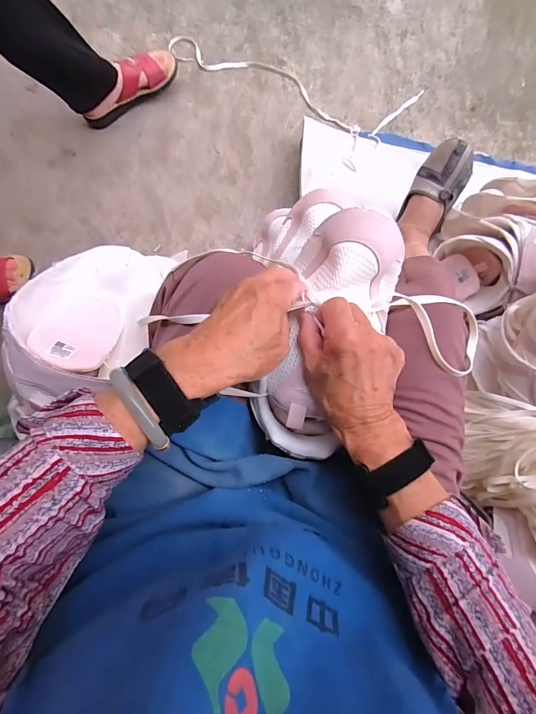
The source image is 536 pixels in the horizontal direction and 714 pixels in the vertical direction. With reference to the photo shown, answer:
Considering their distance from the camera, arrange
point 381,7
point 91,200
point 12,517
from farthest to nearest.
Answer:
point 381,7 → point 91,200 → point 12,517

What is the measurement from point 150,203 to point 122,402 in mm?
698

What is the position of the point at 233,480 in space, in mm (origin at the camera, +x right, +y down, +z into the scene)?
(-32, 113, 345)

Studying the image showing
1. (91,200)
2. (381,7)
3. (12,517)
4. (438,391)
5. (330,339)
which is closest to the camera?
(12,517)

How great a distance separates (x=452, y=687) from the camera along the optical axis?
0.237m

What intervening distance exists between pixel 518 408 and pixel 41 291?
0.636m

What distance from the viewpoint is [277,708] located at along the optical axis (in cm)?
19.4

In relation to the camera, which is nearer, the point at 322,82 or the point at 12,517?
the point at 12,517

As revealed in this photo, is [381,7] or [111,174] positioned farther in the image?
[381,7]

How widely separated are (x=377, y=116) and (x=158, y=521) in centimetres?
93.8

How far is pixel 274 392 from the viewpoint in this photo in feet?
1.163

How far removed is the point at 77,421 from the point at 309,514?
8.90 inches

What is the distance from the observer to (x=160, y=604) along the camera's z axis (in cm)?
23.1

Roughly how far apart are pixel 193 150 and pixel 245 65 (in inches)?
10.02

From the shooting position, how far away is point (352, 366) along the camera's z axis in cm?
29.3

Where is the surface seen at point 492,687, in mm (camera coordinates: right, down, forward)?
(131, 193, 220)

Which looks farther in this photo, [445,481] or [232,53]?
[232,53]

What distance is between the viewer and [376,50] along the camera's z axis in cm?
88.8

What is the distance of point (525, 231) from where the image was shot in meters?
0.623

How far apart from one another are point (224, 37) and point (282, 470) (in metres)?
1.016

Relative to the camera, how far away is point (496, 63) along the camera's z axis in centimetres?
88.9

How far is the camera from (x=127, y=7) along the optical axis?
898mm

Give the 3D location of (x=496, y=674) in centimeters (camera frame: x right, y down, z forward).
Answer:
(13.4, 18.6, 22.0)
